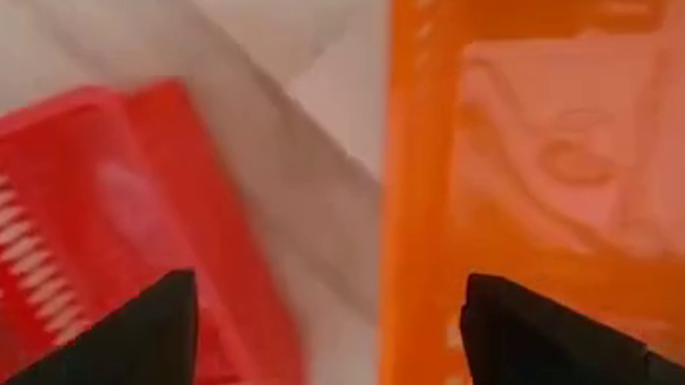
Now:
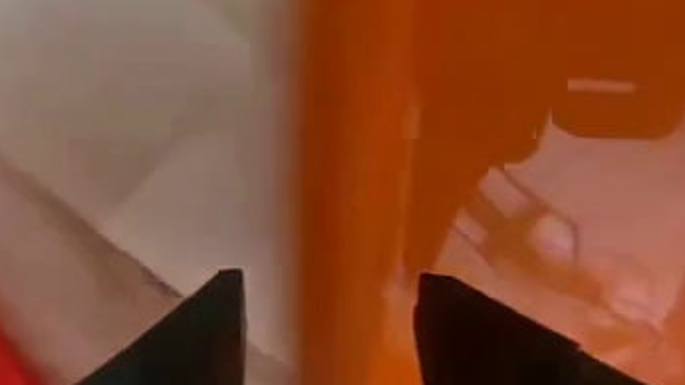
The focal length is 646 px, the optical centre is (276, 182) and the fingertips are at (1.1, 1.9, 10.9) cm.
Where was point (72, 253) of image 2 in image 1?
[271, 107]
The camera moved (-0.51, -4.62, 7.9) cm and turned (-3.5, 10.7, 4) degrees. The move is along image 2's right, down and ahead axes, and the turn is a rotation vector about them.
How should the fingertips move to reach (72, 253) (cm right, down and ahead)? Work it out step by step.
Match in image 1: (271, 107)
Lens distortion: small
Without the rotation = (271, 107) rotated by (3.5, -10.7, -4) degrees = (141, 70)
Parallax in y = 70 - 253 = -183 px
Pixels from centre = 70 - 182 = -112 px
Depth = (focal length * move down - pixels from centre * move ahead) / parallax = (646 * (-4.62) - (-112) * 7.9) / (-183) = (-2984.52 - (-884.8)) / (-183) = -2099.72 / (-183) = 11.5 cm
Right of the camera = (x - centre x) * depth / focal length = (72 - 276) * 11.5 / 646 = -3.6 cm
Down from the camera = (y - centre y) * depth / focal length = (253 - 182) * 11.5 / 646 = 1.3 cm
From the fingertips = (right, down, depth) - fingertips = (-3.6, 1.3, 11.5) - (1.1, 1.9, 10.9) = (-4.7, -0.6, 0.6) cm
Between the fingers? maybe
